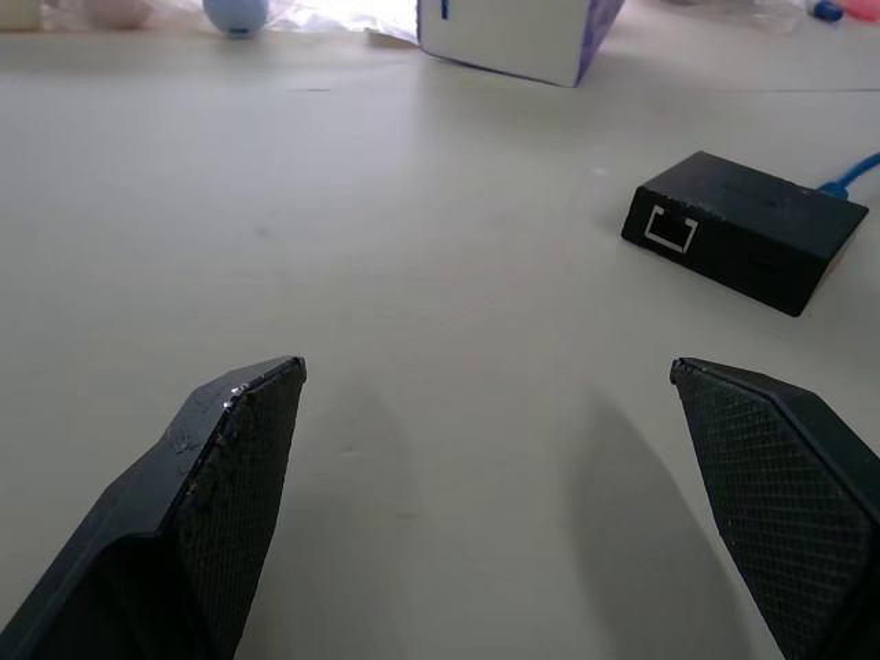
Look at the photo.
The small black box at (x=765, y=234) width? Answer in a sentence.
The small black box at (x=765, y=234) is roughly 0.056m across.
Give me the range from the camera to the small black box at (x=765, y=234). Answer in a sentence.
The depth of the small black box at (x=765, y=234) is 0.154m.
